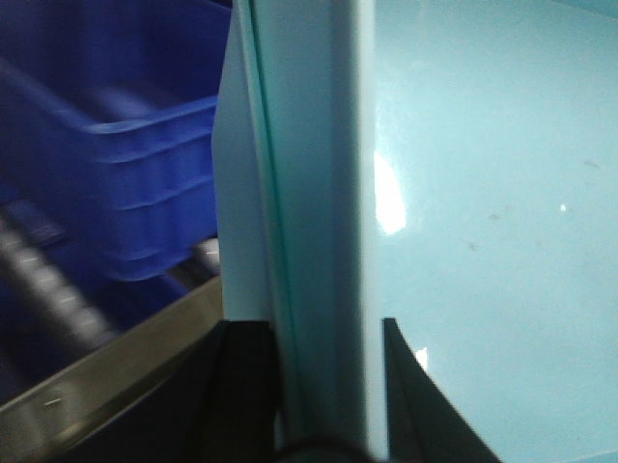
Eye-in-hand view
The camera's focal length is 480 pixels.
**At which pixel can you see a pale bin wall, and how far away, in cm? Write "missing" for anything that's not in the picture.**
(310, 194), 9 cm

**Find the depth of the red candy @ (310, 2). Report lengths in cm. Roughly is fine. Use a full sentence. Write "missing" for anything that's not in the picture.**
missing

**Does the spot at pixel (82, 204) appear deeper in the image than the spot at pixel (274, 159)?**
yes

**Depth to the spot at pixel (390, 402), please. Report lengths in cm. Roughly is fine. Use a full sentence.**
The distance from the camera to the spot at pixel (390, 402) is 8 cm.

